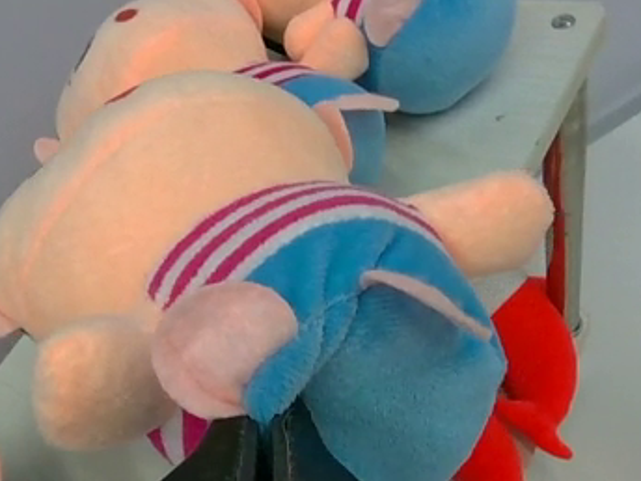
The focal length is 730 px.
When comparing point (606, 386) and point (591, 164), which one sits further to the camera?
point (591, 164)

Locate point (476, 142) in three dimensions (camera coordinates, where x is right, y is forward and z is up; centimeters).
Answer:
(7.5, 37.0, 4.7)

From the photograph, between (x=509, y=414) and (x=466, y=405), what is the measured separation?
395mm

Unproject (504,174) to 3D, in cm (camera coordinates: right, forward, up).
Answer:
(4.7, 19.5, 1.7)

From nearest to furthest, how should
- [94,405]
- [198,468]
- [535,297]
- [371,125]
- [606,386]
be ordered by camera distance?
[198,468] < [94,405] < [371,125] < [535,297] < [606,386]

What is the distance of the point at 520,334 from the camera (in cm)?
55.7

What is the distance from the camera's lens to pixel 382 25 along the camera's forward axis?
1.114ft

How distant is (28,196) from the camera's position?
188 mm

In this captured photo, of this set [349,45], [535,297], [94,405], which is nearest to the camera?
[94,405]

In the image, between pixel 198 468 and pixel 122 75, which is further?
pixel 122 75

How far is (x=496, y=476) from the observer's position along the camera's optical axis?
0.504m

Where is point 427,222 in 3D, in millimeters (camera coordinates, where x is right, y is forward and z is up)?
(26, 186, 4)

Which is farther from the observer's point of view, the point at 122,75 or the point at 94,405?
the point at 122,75

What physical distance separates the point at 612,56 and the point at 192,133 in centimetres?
73.2

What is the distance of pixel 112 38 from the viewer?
1.098 ft

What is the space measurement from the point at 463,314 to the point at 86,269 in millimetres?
89

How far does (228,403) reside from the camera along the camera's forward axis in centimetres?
12.3

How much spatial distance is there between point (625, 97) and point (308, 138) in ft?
2.459

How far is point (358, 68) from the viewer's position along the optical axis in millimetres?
356

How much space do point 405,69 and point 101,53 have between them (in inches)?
5.52

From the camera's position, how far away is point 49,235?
17.8cm

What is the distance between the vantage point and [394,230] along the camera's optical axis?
0.158 metres

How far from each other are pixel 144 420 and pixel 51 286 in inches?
1.96
